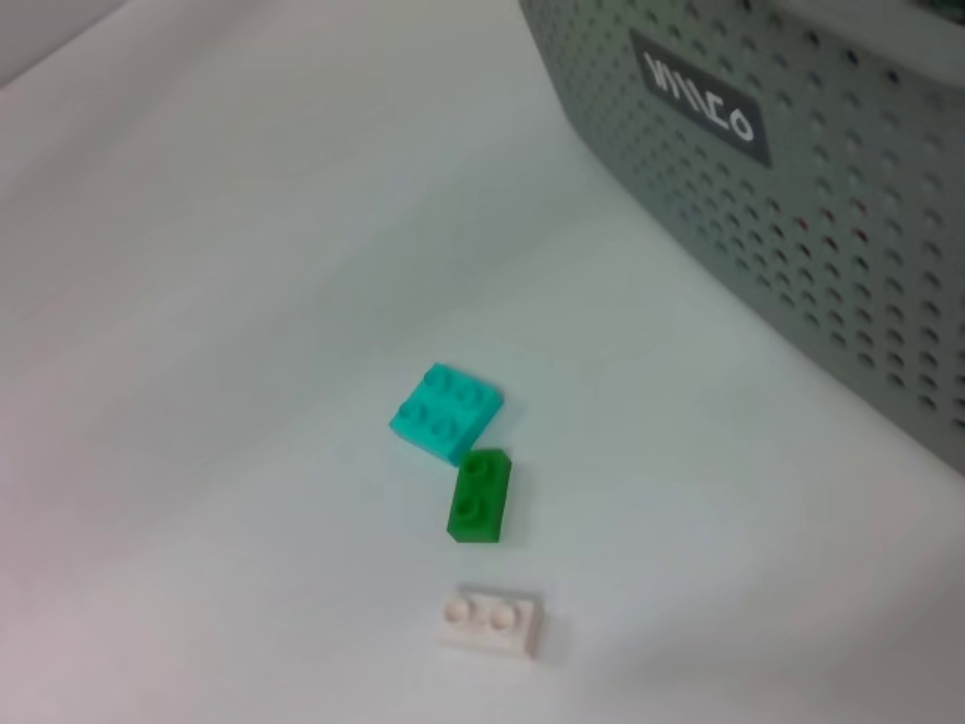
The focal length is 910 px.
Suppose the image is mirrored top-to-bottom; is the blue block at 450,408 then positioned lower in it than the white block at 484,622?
yes
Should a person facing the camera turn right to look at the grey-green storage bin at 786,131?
no
